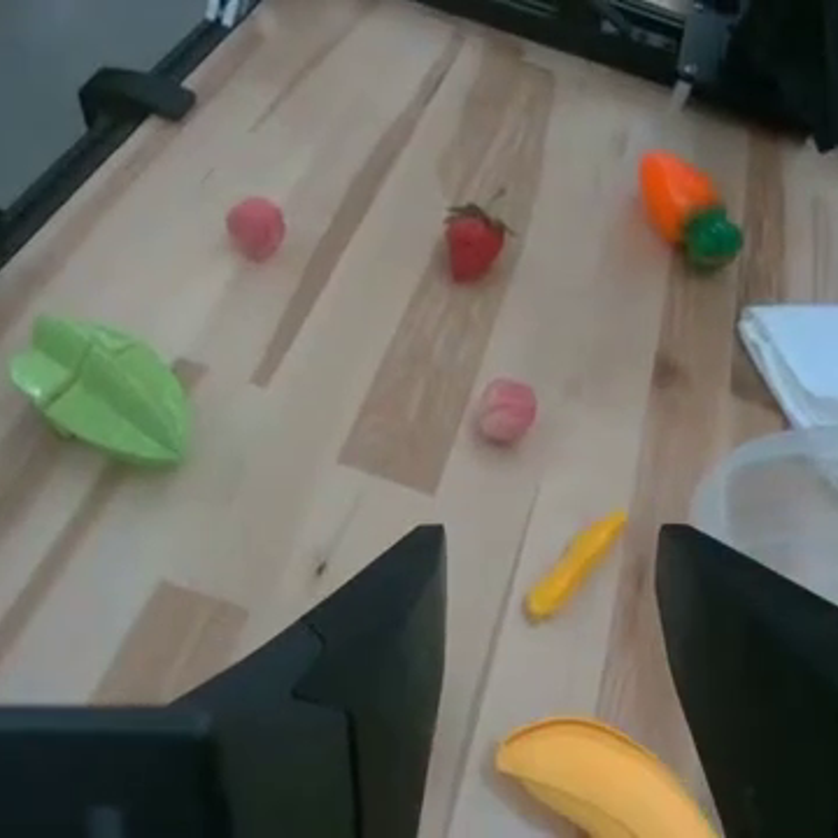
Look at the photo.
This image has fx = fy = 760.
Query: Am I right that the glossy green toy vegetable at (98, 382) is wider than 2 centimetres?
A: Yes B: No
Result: A
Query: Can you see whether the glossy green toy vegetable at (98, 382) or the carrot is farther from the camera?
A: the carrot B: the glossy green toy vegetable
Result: A
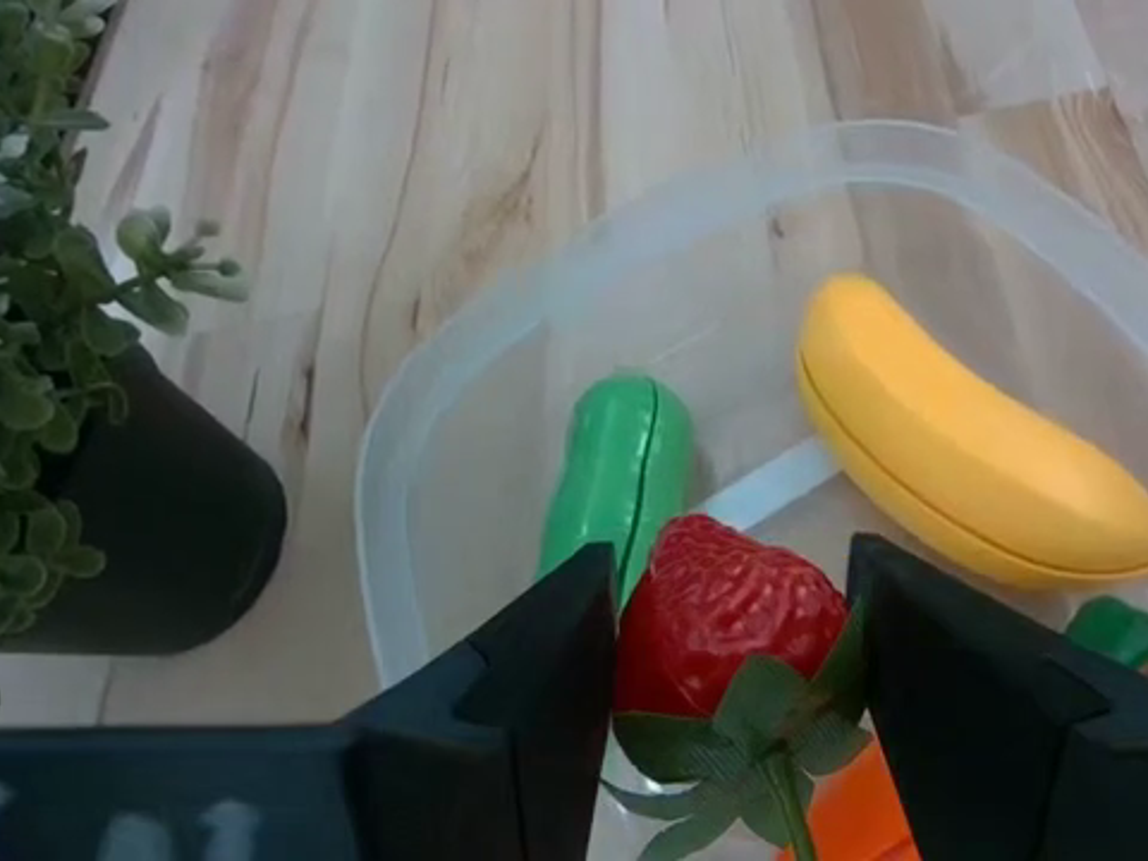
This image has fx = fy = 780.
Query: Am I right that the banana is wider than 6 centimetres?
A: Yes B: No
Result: B
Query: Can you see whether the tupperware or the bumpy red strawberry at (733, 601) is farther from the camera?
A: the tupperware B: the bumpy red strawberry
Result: A
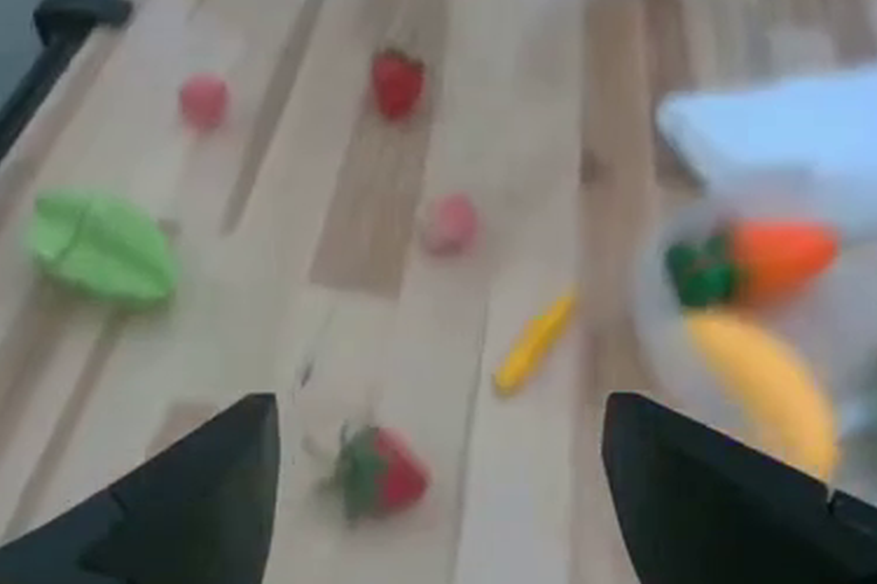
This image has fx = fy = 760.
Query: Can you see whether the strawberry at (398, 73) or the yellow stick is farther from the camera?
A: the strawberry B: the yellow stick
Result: A
